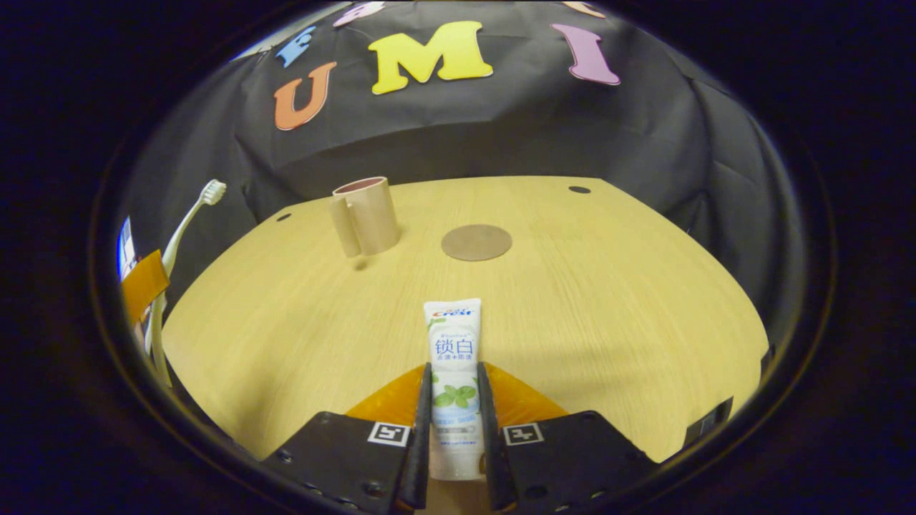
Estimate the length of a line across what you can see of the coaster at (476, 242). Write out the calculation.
Actual span ≈ 9.9 cm
Opposite edges: (441, 243), (512, 243)
Span in the image = 512 - 441 = 71 px
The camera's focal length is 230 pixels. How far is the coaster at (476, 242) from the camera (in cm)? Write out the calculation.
Distance = focal length · actual span / span in the image = 230 · 9.9 / 71 = 32.1 cm
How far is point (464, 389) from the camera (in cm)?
11.1
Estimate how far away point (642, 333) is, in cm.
15.0
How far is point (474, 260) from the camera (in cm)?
27.7
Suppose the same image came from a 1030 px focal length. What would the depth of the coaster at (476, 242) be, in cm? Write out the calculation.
Distance = focal length · actual span / span in the image = 1030 · 9.9 / 71 = 143.6 cm
